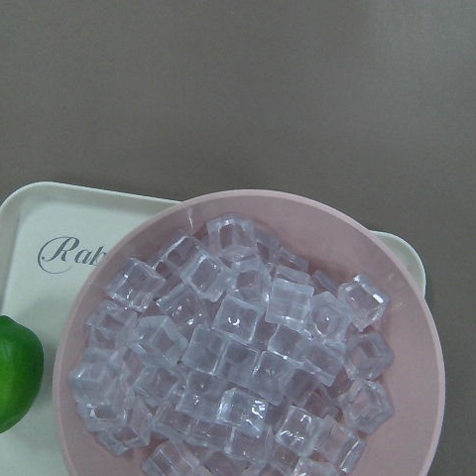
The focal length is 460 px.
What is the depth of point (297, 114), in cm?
35.2
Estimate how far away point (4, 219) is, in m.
0.321
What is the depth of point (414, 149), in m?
0.355
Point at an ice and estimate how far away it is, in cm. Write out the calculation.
Position in the image: (368, 302)
Edges: (352, 280), (377, 320)
Apparent size = √((377 − 352)² + (320 − 280)²) = 47 px
Real size ≈ 2.8 cm
Depth = focal length × real size / apparent size = 460 × 2.8 / 47 = 27.4 cm
